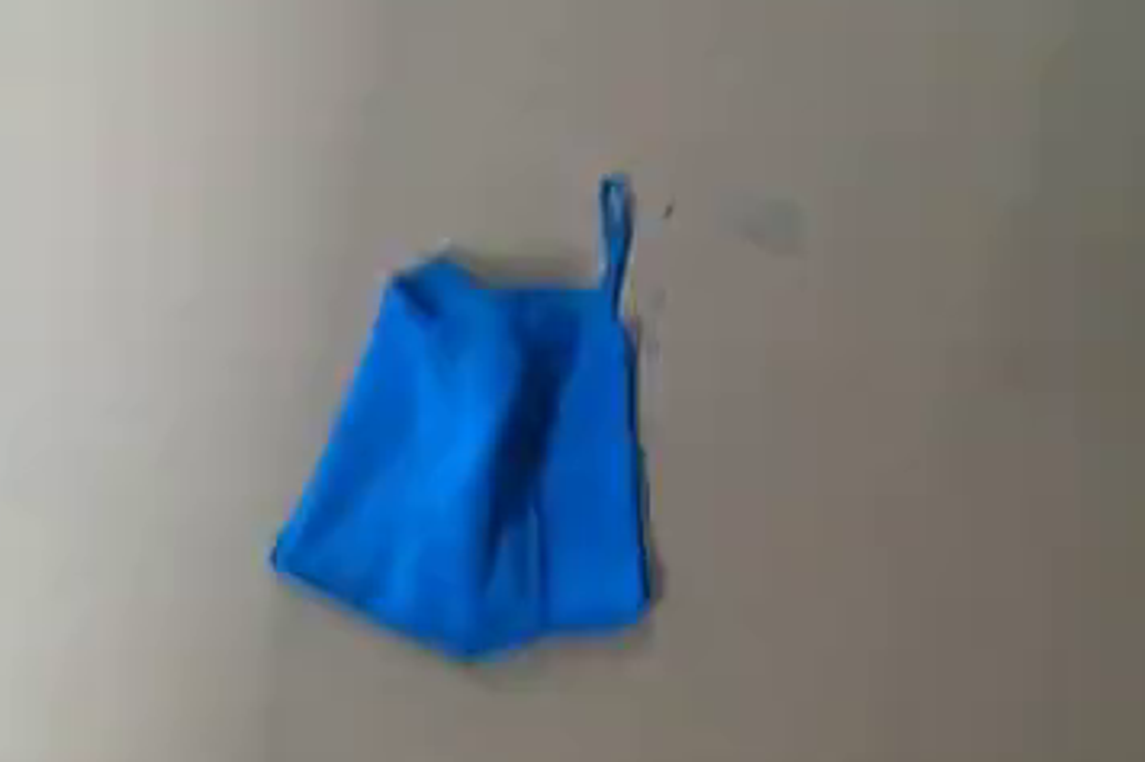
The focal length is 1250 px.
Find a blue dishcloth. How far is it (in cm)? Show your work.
Position in the image: (467, 516)
Opposite edges: (446, 259), (463, 654)
Size in the image = √((463 − 446)² + (654 − 259)²) = 395 px
Physical size ≈ 16.8 cm
Distance = focal length × physical size ÷ size in the image = 1250 × 16.8 ÷ 395 = 53.2 cm
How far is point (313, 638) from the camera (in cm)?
53.4
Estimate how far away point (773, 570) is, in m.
0.552
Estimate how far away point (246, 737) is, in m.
0.538
